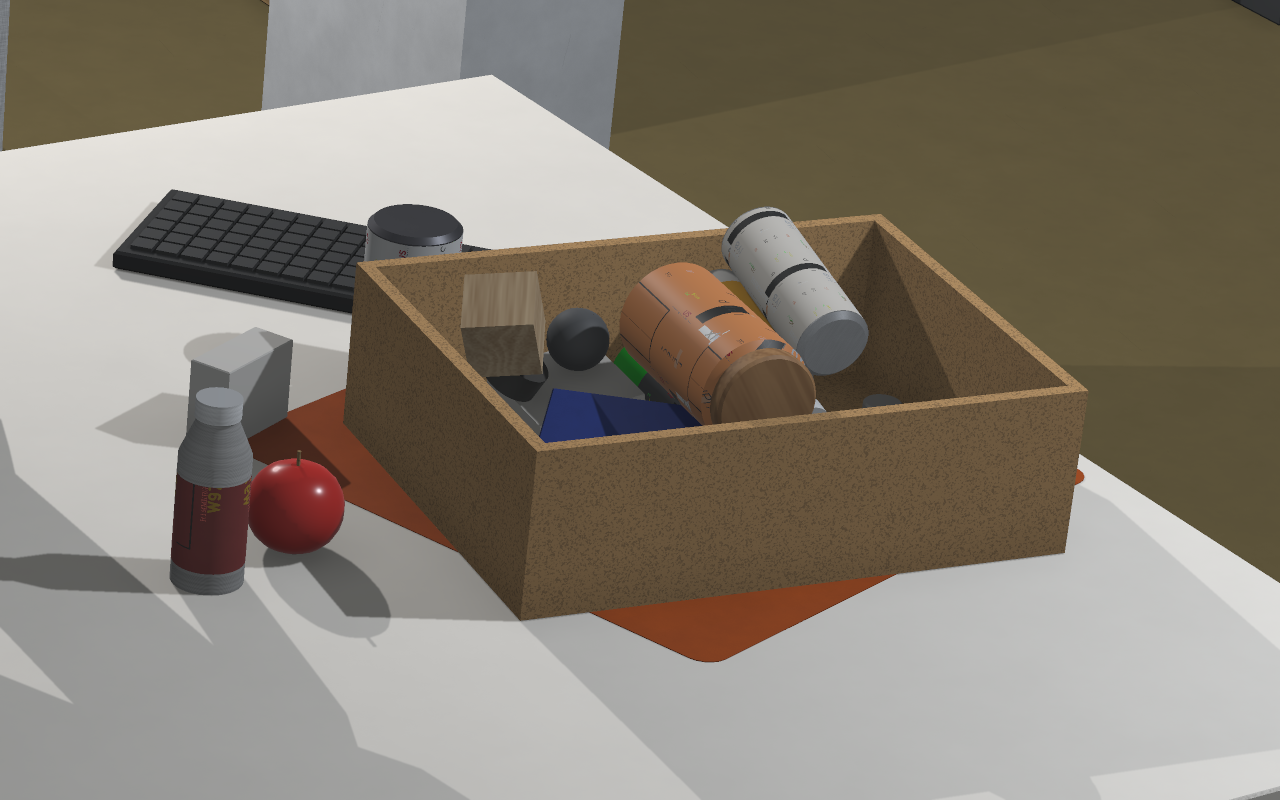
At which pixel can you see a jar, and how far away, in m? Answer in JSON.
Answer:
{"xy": [712, 349], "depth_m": 3.472}

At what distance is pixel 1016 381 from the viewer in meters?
3.598

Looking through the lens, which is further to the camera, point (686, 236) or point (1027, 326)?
point (1027, 326)

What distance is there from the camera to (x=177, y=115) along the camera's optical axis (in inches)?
233.97

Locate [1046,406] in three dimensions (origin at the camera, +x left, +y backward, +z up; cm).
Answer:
(-26.7, -352.2, -0.4)

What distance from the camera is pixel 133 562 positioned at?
343.5 cm

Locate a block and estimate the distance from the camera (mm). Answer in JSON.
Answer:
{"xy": [503, 323], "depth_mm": 3520}

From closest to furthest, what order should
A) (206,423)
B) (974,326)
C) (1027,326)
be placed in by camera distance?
(206,423), (974,326), (1027,326)

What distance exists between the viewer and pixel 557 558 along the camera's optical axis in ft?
11.171

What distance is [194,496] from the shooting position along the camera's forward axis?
3.377 m

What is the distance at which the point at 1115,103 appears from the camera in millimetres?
6262

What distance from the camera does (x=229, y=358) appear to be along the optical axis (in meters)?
3.591

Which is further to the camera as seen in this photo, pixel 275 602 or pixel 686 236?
pixel 686 236

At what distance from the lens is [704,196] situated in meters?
5.880

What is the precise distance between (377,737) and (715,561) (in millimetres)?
309

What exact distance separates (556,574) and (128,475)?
1.064 feet

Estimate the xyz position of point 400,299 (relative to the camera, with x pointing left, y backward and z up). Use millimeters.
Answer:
(159, -3556, 67)

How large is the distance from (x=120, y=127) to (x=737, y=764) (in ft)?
9.025

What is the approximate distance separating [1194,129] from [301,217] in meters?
2.457
